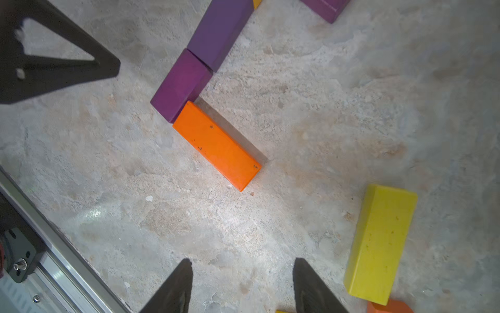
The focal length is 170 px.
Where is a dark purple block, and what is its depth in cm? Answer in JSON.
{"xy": [226, 16], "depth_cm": 15.2}
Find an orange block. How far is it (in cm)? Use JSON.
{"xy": [230, 159], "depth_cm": 16.2}
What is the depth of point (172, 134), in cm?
18.9
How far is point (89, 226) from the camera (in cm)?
22.5
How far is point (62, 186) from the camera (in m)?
0.229
